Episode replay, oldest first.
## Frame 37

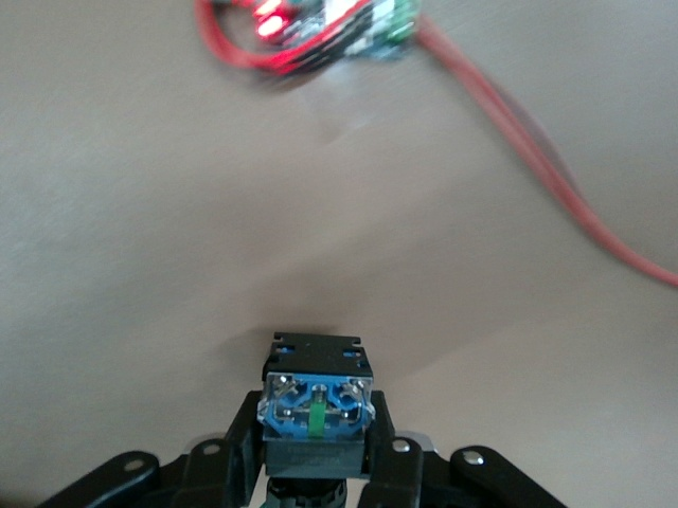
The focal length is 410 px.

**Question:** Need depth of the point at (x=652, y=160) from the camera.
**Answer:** 6.9 inches

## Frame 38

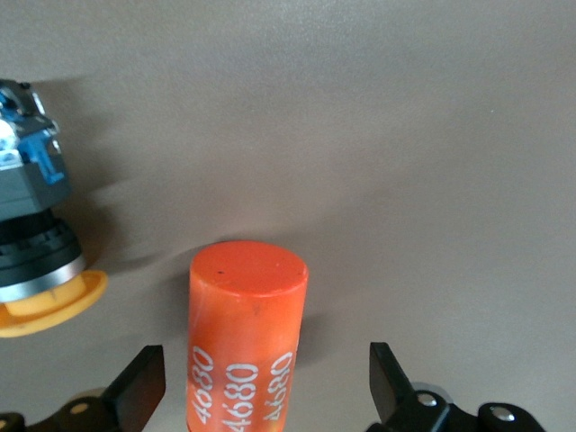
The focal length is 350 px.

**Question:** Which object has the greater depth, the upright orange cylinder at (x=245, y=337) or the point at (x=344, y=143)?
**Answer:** The point at (x=344, y=143)

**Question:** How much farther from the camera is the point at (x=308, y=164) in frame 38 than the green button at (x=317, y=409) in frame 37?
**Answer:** 0.9 inches

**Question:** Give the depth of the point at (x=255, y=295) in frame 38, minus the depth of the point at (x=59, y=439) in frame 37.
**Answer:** -1.9 inches

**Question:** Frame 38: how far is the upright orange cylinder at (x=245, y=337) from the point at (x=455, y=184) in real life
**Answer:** 4.9 inches

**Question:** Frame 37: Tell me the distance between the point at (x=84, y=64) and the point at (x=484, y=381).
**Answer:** 8.0 inches

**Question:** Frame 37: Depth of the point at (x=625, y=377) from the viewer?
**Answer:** 8.3 inches

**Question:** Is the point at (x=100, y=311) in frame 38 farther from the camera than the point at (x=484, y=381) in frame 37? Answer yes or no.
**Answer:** No

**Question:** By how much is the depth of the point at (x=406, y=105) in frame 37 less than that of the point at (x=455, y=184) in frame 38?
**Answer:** 0.9 inches

